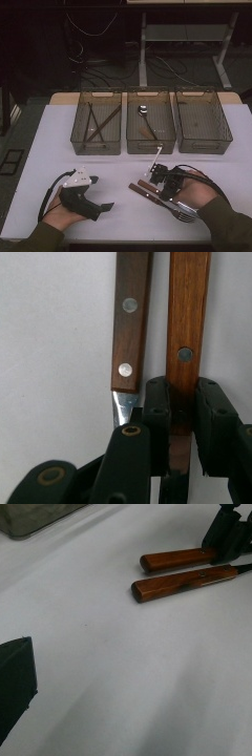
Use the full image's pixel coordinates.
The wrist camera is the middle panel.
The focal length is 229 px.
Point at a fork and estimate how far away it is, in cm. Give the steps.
Position in the image: (129, 331)
Opposite edges: (113, 338), (144, 340)
Size in pixels = √((144 - 113)² + (340 - 338)²) = 31 px
Real size ≈ 1.3 cm
Distance = focal length · real size / size in pixels = 229 · 1.3 / 31 = 9.6 cm
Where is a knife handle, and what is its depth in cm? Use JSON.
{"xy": [187, 331], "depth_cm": 8.0}
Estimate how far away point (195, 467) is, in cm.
9.5
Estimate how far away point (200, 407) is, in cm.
8.1
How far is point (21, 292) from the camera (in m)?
0.102
